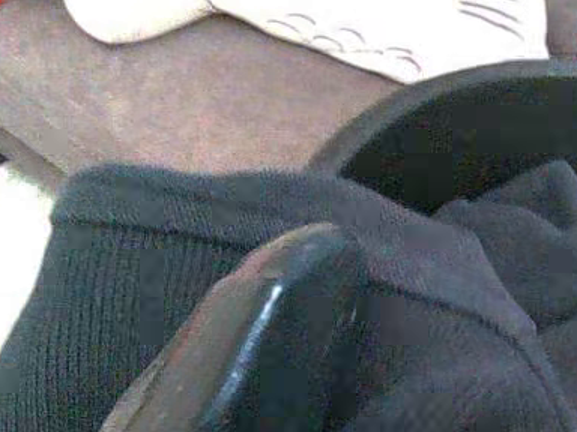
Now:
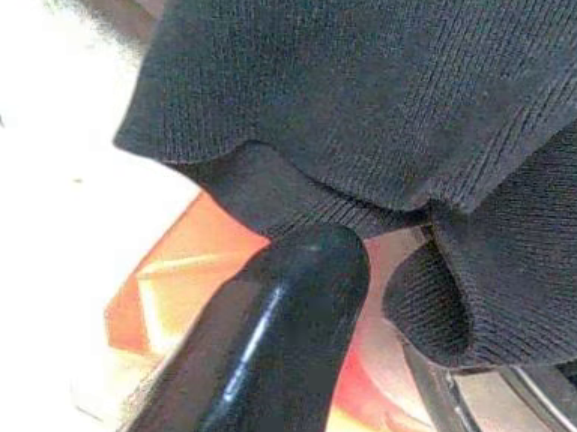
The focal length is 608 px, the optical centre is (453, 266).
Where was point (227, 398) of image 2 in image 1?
on the gripper
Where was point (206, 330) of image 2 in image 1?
on the gripper
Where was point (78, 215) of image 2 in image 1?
out of view
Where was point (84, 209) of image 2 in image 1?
out of view
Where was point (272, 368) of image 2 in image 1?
on the gripper
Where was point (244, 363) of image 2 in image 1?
on the gripper
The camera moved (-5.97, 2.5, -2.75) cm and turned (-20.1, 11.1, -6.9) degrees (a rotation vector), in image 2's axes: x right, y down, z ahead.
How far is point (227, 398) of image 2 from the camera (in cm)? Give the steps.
Match in image 1: it moves with the camera, so can't triangulate
Depth ≈ 6.1 cm
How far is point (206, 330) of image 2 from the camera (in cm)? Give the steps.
Match in image 1: it moves with the camera, so can't triangulate
Depth ≈ 6.8 cm
